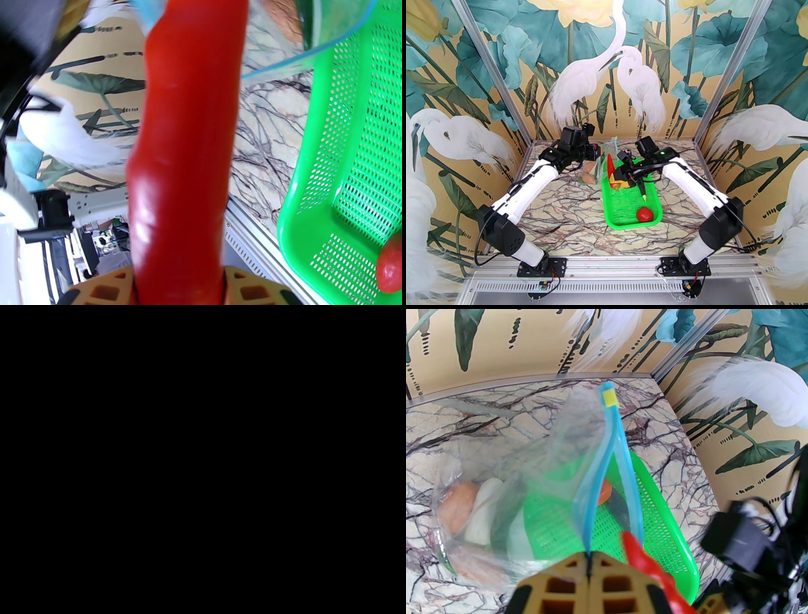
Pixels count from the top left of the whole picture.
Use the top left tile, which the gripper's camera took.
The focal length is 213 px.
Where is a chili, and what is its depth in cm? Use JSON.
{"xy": [186, 140], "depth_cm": 5.9}
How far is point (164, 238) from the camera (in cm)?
6.2
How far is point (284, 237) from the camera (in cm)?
22.5
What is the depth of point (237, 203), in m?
0.44
